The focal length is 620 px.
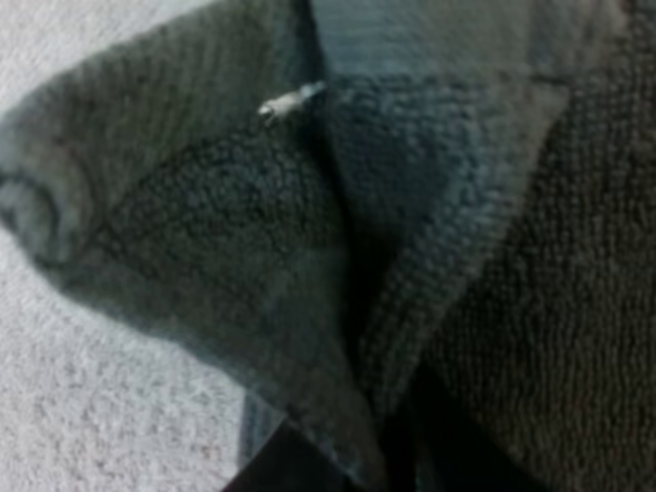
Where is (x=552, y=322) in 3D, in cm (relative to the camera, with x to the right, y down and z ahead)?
(4.7, 1.5, 13.6)

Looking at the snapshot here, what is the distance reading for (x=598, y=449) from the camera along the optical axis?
140mm

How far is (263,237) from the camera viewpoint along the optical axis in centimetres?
12.2

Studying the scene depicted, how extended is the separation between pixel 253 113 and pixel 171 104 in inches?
0.62

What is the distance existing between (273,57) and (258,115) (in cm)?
1.1

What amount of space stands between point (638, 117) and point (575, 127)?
1.3 centimetres

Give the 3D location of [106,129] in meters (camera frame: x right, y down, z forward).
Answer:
(-0.042, -0.023, 0.114)

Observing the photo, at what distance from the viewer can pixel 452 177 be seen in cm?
11.0

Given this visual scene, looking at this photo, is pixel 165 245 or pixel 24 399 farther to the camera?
pixel 24 399

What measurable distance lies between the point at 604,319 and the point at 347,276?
0.058 meters

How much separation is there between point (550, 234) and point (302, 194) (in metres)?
0.053

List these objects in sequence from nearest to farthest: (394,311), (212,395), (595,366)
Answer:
(394,311) → (595,366) → (212,395)

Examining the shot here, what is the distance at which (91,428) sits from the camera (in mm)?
195

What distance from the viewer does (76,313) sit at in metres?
0.190

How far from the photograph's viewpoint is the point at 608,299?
0.446 ft

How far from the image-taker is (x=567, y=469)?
0.141 metres

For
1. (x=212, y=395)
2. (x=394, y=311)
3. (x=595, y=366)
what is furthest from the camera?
(x=212, y=395)

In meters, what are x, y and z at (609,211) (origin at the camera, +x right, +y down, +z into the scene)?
(0.058, -0.009, 0.133)

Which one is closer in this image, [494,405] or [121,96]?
[121,96]

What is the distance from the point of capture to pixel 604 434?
0.139m

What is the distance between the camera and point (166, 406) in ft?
0.596

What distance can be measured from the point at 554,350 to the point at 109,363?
0.412ft
